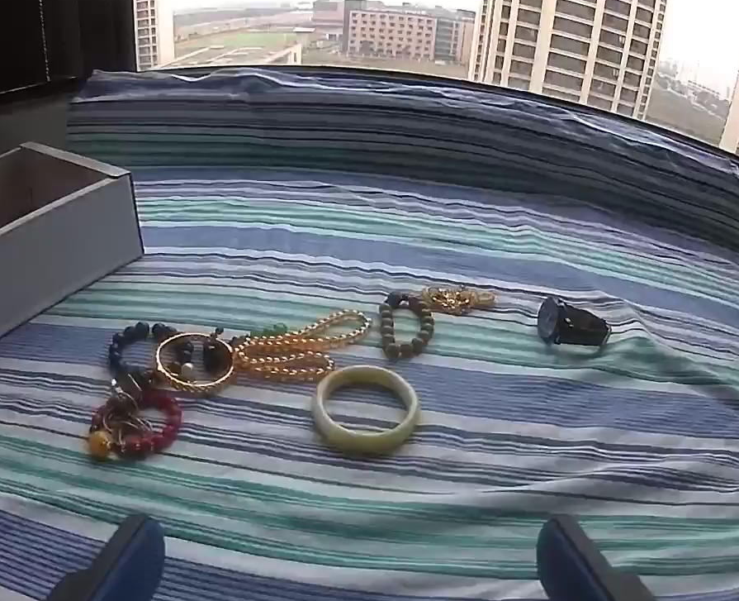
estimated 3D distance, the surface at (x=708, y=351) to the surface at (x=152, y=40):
104.9 cm
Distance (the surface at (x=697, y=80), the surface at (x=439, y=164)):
59.5 cm
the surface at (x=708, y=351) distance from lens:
47.2 cm
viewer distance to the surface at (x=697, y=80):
79.1 cm
